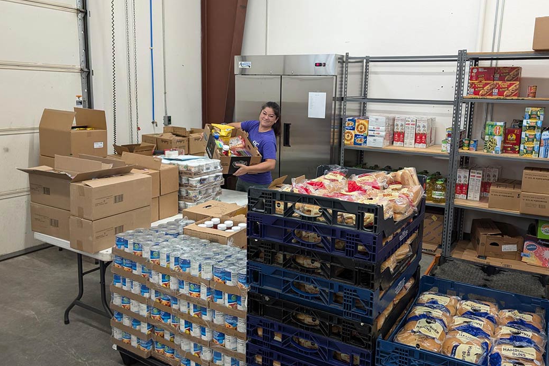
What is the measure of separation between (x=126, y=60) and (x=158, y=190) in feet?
8.49

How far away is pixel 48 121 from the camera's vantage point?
12.7 ft

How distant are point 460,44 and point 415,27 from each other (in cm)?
50

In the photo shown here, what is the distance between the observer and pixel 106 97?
4.74 metres

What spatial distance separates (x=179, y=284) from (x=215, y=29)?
14.3 ft

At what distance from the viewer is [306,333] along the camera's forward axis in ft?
5.15

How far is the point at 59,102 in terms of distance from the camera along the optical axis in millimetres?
4304

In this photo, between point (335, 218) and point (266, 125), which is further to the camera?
point (266, 125)

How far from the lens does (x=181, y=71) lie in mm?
5525

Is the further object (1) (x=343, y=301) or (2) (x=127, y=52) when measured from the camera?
(2) (x=127, y=52)

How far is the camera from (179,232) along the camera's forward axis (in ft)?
8.11

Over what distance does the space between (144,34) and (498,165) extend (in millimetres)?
4172

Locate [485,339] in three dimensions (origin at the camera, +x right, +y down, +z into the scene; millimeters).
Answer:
(748, 553, 1511)

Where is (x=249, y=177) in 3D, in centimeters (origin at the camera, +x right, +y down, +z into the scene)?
(-21, -4, 360)

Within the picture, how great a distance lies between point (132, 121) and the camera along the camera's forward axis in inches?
199

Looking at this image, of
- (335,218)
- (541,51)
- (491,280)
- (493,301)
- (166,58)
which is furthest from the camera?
(166,58)

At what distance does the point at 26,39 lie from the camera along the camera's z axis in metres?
3.99

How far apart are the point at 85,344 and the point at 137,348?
0.64 metres

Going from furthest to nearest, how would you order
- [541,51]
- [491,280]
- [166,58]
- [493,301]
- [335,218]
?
[166,58] > [541,51] > [491,280] > [493,301] > [335,218]

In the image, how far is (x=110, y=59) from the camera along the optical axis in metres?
4.70

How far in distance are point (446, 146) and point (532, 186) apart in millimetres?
819

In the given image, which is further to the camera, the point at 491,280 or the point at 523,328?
the point at 491,280

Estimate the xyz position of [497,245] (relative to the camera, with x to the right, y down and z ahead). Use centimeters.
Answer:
(207, 58, 394)
